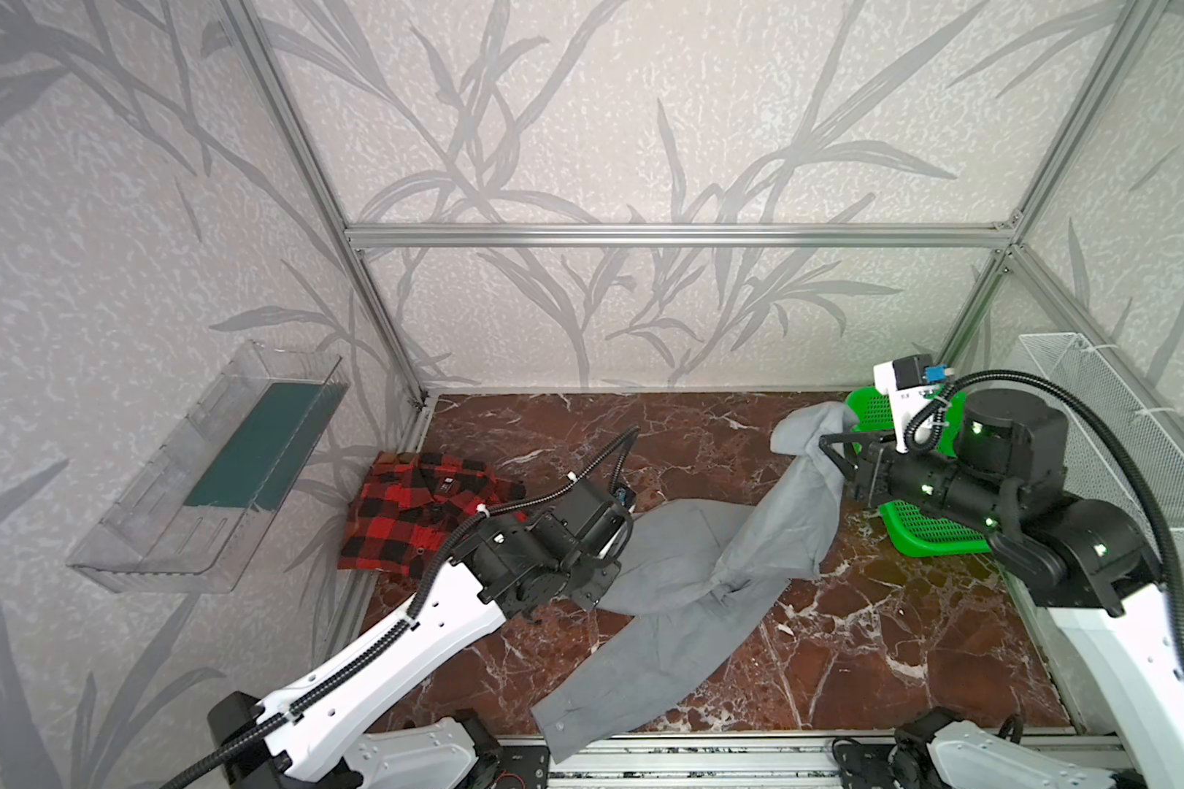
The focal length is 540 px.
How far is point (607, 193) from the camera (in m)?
0.94
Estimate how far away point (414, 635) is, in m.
0.44
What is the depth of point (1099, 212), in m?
0.82
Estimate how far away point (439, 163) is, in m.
0.89
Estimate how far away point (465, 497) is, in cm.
95.9
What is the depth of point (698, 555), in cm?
91.6
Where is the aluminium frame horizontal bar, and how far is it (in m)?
(355, 233), 0.964 m
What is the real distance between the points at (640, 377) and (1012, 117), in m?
0.81
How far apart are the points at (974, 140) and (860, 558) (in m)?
0.73
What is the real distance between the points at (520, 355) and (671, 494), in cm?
47.6
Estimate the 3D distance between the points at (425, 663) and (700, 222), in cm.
83.6
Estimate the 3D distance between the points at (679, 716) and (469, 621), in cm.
49.1
